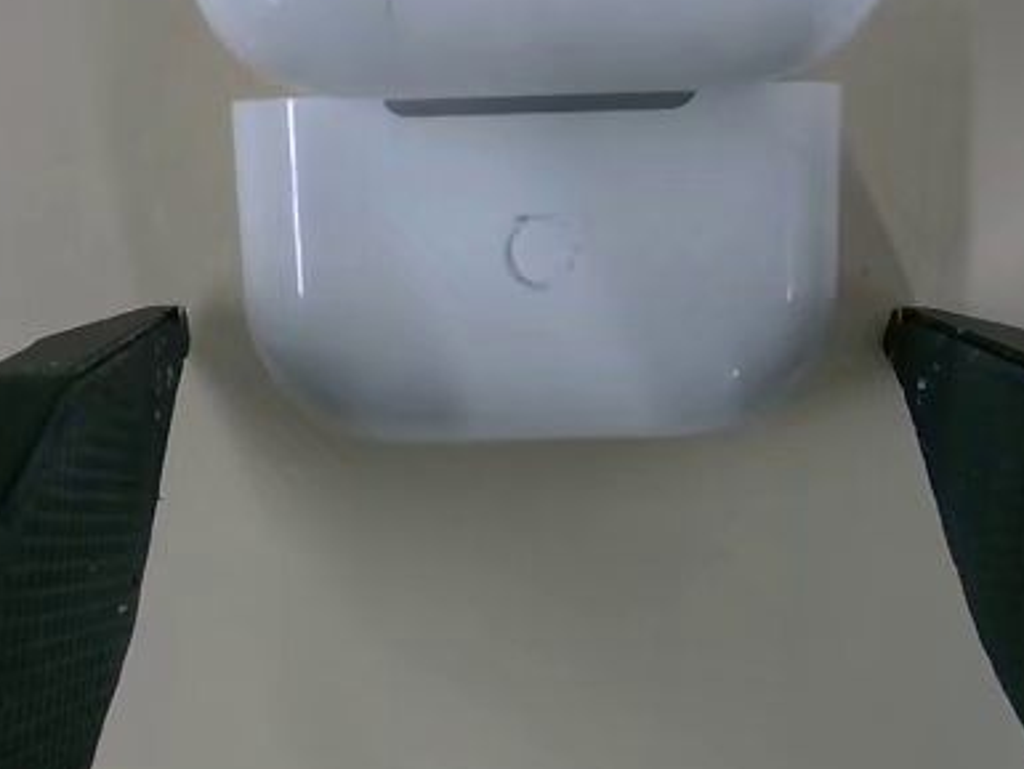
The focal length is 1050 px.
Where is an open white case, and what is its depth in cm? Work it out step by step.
Pixel: (538, 121)
Opposite edges: (234, 123), (835, 106)
Size in pixels = sqrt((835 - 234)^2 + (123 - 106)^2) = 601 px
True size: about 5.3 cm
Distance from the camera = focal length * true size / size in pixels = 1050 * 5.3 / 601 = 9.3 cm
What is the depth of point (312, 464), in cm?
11.2
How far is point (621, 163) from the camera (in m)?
0.086
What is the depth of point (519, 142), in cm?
8.6
